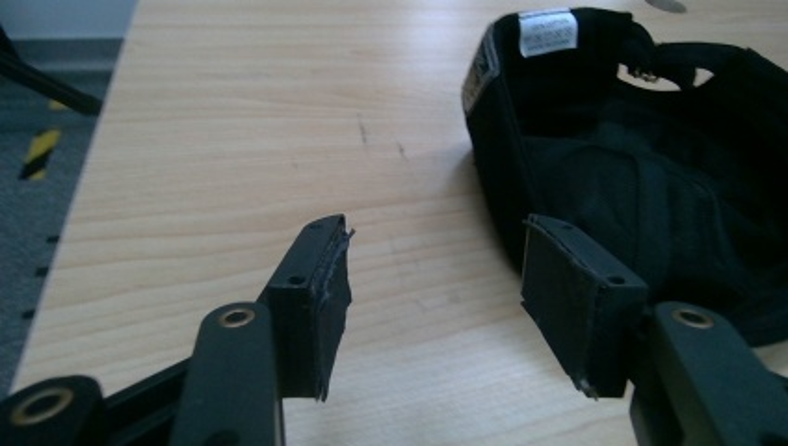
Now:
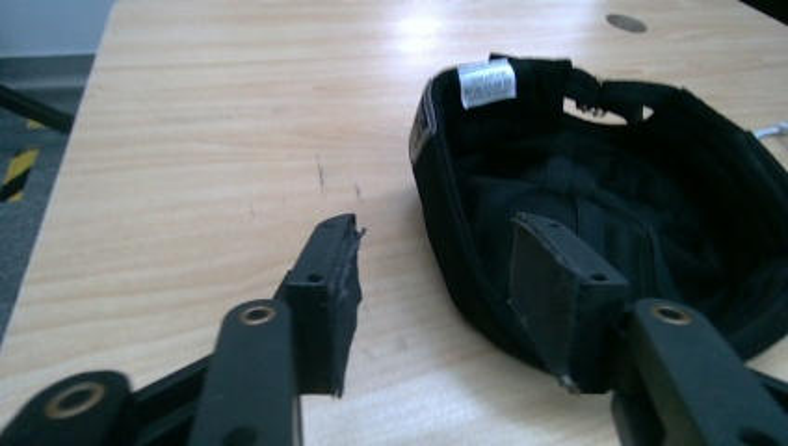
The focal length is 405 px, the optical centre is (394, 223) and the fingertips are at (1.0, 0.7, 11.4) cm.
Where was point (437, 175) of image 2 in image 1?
[498, 119]
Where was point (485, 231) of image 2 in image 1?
[542, 186]
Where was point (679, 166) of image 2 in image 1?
[737, 132]
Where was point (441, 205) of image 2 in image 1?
[502, 150]
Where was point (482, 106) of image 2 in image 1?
[540, 56]
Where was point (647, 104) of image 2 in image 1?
[705, 67]
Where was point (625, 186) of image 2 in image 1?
[678, 153]
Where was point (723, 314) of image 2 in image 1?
[782, 284]
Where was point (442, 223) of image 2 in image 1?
[502, 170]
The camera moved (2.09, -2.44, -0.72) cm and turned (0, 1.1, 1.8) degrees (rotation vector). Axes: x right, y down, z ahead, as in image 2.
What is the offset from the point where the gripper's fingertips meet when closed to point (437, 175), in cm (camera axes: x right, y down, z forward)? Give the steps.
Match in image 1: (498, 119)
Lens distortion: small
Corrected for the turn = (498, 119) rotated by (0, -1.1, -1.8) degrees = (486, 116)
Shift in y = 116 − 175 = -59 px
Pixels from centre = 116 − 223 = -107 px
Depth = (focal length × move down − pixels from centre × move ahead) ÷ shift = (405 × (-2.44) − (-107) × (-0.72)) ÷ (-59) = (-988.2 − 77.04) ÷ (-59) = -1065.24 ÷ (-59) = 18.1 cm
Right of the camera = (x − centre x) × depth ÷ focal length = (437 − 394) × 18.1 ÷ 405 = 1.9 cm
Down from the camera = (y − centre y) × depth ÷ focal length = (175 − 223) × 18.1 ÷ 405 = -2.1 cm
Offset = (right, down, depth) − fingertips = (1.9, -2.1, 18.1) − (1.0, 0.7, 11.4) = (0.9, -2.8, 6.7) cm
If I closed now, would that point be between the fingertips? no
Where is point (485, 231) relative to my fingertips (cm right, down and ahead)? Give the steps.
Match in image 1: (542, 186)
Lens distortion: small
Corrected for the turn = (542, 186) rotated by (0, -1.1, -1.8) degrees = (532, 182)
Shift in y = 182 − 231 = -49 px
Pixels from centre = 182 − 223 = -41 px
Depth = (focal length × move down − pixels from centre × move ahead) ÷ shift = (405 × (-2.44) − (-41) × (-0.72)) ÷ (-49) = (-988.2 − 29.52) ÷ (-49) = -1017.72 ÷ (-49) = 20.8 cm
Right of the camera = (x − centre x) × depth ÷ focal length = (485 − 394) × 20.8 ÷ 405 = 4.7 cm
Down from the camera = (y − centre y) × depth ÷ focal length = (231 − 223) × 20.8 ÷ 405 = 0.4 cm
Offset = (right, down, depth) − fingertips = (4.7, 0.4, 20.8) − (1.0, 0.7, 11.4) = (3.7, -0.3, 9.4) cm
If I closed now, would that point be between the fingertips? no
